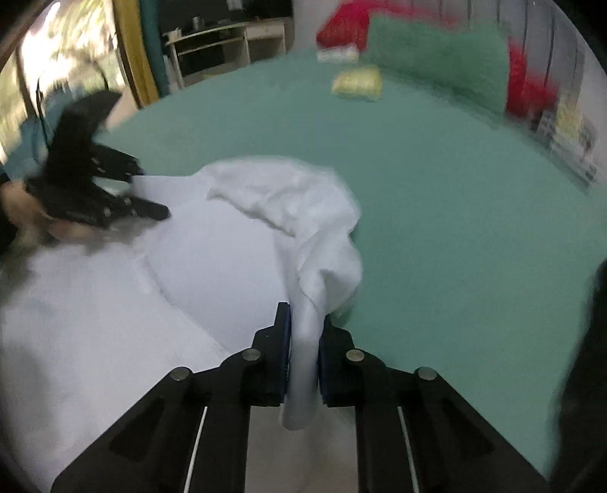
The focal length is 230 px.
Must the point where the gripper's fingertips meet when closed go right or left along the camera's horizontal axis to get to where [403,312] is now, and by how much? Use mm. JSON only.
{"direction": "right", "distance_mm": 70}

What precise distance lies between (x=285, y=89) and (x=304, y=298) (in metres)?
0.524

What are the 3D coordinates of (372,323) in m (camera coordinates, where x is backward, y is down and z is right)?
(-0.147, 0.048, 0.048)

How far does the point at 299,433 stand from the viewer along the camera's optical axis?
0.108 meters

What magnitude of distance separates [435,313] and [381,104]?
40.9cm

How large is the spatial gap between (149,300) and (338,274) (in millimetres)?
146

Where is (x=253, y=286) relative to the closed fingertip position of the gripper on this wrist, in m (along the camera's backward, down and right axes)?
(-0.029, -0.012, -0.035)

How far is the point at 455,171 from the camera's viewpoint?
0.802 ft

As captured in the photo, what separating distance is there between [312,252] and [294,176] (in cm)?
8.8

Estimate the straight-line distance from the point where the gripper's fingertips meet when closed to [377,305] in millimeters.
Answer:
58

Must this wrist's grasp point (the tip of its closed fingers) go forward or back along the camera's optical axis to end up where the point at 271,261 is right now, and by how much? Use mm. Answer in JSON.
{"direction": "forward", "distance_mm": 39}

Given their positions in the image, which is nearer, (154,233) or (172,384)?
(172,384)

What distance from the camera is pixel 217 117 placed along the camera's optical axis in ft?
1.216

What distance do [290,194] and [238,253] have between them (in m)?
0.064

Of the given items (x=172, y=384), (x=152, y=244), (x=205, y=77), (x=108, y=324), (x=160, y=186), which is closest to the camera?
(x=172, y=384)

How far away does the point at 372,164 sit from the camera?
0.821ft

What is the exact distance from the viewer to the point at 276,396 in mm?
66

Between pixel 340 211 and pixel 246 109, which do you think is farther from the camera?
pixel 246 109

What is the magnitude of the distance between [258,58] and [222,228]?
1827mm

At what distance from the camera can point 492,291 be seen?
0.490 ft

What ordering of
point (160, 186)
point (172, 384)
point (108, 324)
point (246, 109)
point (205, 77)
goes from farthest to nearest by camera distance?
point (205, 77)
point (246, 109)
point (160, 186)
point (108, 324)
point (172, 384)

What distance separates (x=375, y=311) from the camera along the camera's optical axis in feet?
0.499

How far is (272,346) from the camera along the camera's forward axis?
0.288 feet

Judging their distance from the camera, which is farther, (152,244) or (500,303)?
(152,244)

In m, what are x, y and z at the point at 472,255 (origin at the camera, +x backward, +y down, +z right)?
(-0.172, 0.003, 0.155)

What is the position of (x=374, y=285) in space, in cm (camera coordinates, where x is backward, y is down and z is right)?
(-16.4, 2.5, 5.3)

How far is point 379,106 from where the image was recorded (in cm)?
36.9
